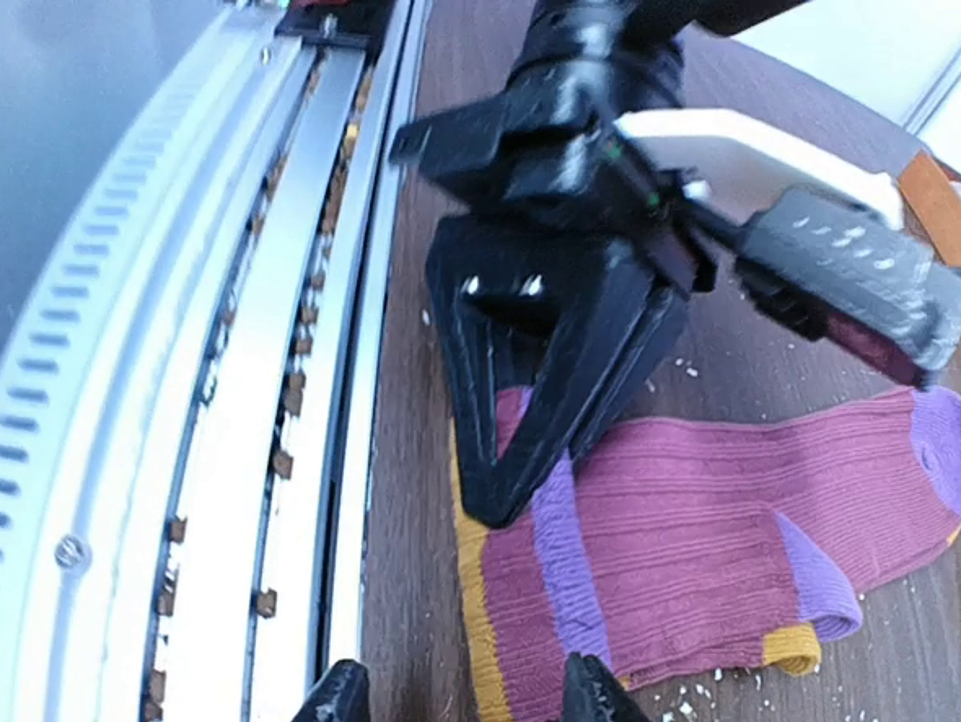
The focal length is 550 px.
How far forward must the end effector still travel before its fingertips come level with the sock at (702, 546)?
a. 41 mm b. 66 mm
b
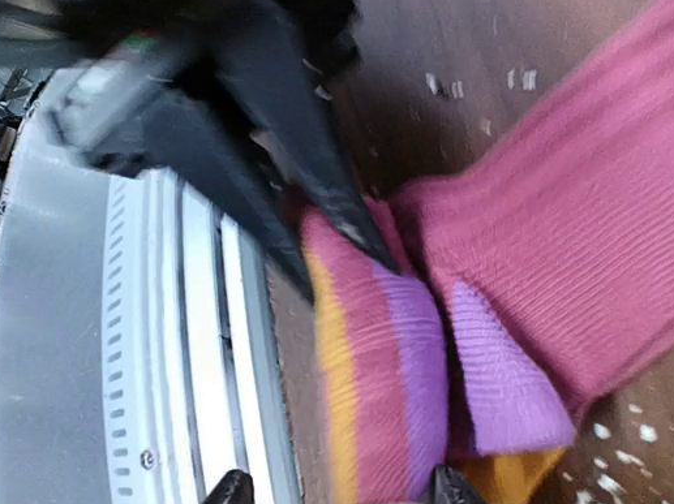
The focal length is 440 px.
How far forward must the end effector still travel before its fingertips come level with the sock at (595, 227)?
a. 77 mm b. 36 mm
b
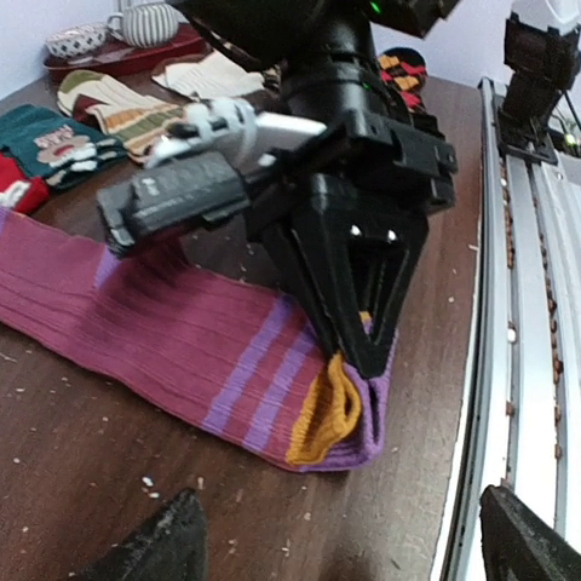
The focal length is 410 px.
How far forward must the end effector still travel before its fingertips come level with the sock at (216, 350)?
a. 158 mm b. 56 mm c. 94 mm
c
